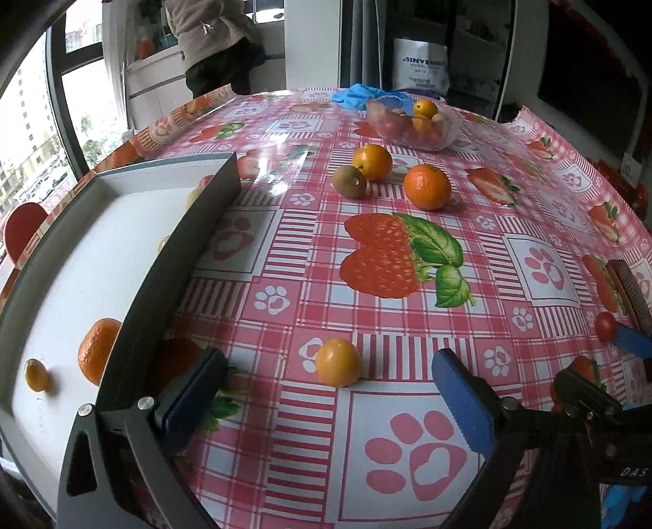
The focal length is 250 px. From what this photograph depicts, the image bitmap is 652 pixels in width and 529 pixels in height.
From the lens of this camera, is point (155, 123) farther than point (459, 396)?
Yes

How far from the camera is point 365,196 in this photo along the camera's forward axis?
196 mm

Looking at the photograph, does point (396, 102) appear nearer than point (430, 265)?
No

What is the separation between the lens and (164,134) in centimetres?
30.8

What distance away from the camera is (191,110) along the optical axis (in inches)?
14.28

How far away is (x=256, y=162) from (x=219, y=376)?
21.8 cm

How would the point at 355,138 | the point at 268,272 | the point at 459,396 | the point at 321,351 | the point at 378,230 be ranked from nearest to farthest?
the point at 459,396 < the point at 321,351 < the point at 268,272 < the point at 378,230 < the point at 355,138

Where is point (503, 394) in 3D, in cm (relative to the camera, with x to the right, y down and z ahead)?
(9.1, 6.1, 9.7)

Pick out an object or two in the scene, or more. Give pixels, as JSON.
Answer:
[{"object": "white tray", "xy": [81, 253]}]

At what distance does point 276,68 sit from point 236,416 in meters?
1.42

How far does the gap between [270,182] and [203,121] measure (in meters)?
0.32

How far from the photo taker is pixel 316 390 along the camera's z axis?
0.10 metres

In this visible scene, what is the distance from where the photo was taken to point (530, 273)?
14.7cm

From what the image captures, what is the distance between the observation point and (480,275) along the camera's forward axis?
14.5cm

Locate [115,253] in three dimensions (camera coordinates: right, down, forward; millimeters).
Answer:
(-175, -20, 150)

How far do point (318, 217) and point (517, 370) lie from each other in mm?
165

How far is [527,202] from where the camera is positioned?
0.693ft

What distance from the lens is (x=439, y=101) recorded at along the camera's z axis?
0.97 metres
